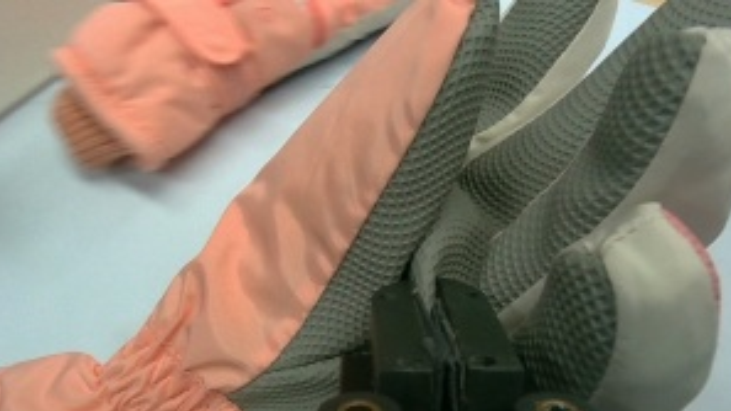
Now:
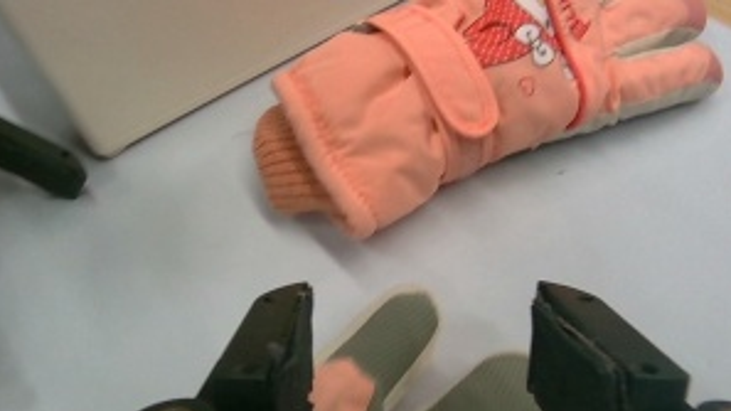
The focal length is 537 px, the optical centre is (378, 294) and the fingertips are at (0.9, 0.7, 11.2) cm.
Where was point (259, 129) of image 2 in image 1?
[55, 103]
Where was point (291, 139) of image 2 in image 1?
[78, 101]
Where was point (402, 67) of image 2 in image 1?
[154, 19]
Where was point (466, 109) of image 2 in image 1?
[216, 42]
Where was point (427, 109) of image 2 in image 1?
[183, 49]
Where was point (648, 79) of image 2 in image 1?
out of view
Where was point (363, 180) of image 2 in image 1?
[140, 117]
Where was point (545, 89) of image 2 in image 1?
[281, 15]
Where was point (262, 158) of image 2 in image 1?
[63, 127]
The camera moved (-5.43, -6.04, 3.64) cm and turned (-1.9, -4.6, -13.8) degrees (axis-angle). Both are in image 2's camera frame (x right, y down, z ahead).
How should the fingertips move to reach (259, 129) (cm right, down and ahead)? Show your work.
Match in image 1: (55, 103)
Lens distortion: small
Corrected for the turn = (55, 103) rotated by (1.9, 4.6, 13.8) degrees = (161, 26)
Shift in y = 26 - 129 = -103 px
Pixels from centre = 26 - 294 = -268 px
Depth = (focal length * move down - pixels from centre * move ahead) / shift = (537 * (-6.04) - (-268) * 3.64) / (-103) = (-3243.48 - (-975.52)) / (-103) = -2267.96 / (-103) = 22.0 cm
Right of the camera = (x - centre x) * depth / focal length = (259 - 378) * 22.0 / 537 = -4.9 cm
Down from the camera = (y - centre y) * depth / focal length = (129 - 294) * 22.0 / 537 = -6.8 cm
Offset = (right, down, depth) - fingertips = (-4.9, -6.8, 22.0) - (0.9, 0.7, 11.2) = (-5.8, -7.5, 10.8) cm
Is that point where the fingertips would close? no
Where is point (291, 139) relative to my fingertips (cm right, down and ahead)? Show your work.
Match in image 1: (78, 101)
Lens distortion: small
Corrected for the turn = (78, 101) rotated by (1.9, 4.6, 13.8) degrees = (183, 29)
Shift in y = 29 - 139 = -110 px
Pixels from centre = 29 - 294 = -265 px
Depth = (focal length * move down - pixels from centre * move ahead) / shift = (537 * (-6.04) - (-265) * 3.64) / (-110) = (-3243.48 - (-964.6)) / (-110) = -2278.88 / (-110) = 20.7 cm
Right of the camera = (x - centre x) * depth / focal length = (291 - 378) * 20.7 / 537 = -3.4 cm
Down from the camera = (y - centre y) * depth / focal length = (139 - 294) * 20.7 / 537 = -6.0 cm
Offset = (right, down, depth) - fingertips = (-3.4, -6.0, 20.7) - (0.9, 0.7, 11.2) = (-4.3, -6.7, 9.5) cm
Is that point where the fingertips would close? no
